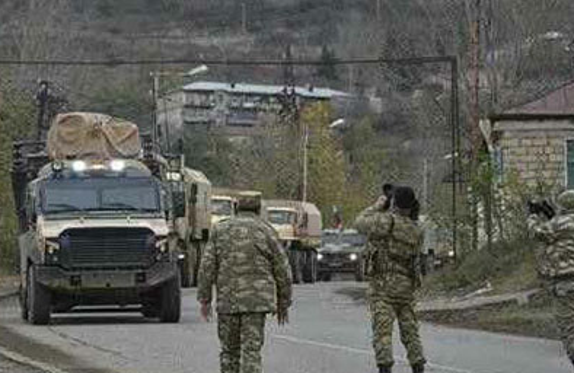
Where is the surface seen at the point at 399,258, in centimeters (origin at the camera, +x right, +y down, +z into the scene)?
(103, 66, 1673)

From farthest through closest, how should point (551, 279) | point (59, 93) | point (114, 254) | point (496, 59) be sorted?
point (59, 93), point (496, 59), point (114, 254), point (551, 279)

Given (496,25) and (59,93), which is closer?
(496,25)

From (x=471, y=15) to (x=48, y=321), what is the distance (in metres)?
28.5

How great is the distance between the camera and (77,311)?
117 feet

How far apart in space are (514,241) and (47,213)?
14493 mm

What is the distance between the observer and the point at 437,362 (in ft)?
70.1

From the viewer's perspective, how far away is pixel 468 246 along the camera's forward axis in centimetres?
4830

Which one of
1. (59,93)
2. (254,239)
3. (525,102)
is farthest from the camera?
(59,93)

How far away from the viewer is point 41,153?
116ft

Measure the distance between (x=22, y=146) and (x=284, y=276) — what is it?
22.5 meters

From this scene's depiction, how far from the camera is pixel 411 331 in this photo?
16688mm

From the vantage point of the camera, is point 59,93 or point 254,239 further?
point 59,93

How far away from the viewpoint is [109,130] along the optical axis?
33.5m

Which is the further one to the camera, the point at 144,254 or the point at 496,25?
the point at 496,25

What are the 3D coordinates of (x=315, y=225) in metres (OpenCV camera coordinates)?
(1.09, 1.49, 70.50)

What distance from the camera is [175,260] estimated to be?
30.4 m

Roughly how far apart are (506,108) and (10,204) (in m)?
17.6

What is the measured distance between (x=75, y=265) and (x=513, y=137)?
2222 cm

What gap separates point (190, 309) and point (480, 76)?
23159 mm

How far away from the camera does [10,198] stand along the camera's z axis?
200 ft

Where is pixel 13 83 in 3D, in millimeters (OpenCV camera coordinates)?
(-10771, -4048, 71728)

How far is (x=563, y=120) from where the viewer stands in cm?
4920
